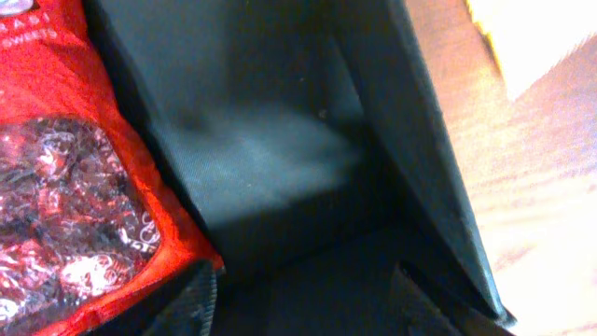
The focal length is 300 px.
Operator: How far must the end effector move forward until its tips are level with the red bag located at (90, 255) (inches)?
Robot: 1.0 inches
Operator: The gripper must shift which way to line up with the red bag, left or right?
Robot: left
